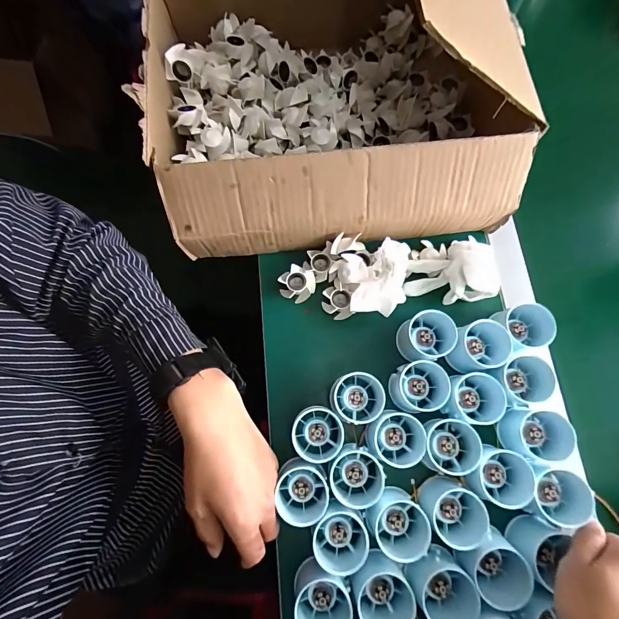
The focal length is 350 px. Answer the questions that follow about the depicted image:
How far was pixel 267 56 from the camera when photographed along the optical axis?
0.461 m

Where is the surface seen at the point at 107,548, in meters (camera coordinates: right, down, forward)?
(-0.263, 0.312, 0.459)

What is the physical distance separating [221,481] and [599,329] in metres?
1.015

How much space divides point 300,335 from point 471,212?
247mm

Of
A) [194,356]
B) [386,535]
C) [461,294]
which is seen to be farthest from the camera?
[461,294]

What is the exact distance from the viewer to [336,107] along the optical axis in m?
0.462

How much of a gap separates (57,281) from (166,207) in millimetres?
128

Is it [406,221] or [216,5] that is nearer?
[406,221]

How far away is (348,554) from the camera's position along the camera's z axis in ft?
1.179

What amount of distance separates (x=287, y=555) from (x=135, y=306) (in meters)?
0.296

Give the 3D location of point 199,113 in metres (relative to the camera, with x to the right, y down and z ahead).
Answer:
(-0.133, -0.238, 0.428)

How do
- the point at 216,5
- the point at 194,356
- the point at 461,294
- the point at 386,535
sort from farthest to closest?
1. the point at 216,5
2. the point at 461,294
3. the point at 386,535
4. the point at 194,356

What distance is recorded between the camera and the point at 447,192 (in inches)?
15.21

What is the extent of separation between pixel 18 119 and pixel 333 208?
1.398m

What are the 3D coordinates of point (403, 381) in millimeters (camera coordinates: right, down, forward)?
(106, 81, 394)

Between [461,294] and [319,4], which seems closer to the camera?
[461,294]

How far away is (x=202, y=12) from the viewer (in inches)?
18.47

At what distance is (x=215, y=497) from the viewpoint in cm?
29.7

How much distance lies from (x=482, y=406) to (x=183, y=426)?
317 mm

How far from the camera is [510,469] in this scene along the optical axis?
1.225 ft

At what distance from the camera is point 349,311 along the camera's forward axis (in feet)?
1.382

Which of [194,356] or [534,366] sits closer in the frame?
[194,356]

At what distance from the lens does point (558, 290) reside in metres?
0.991
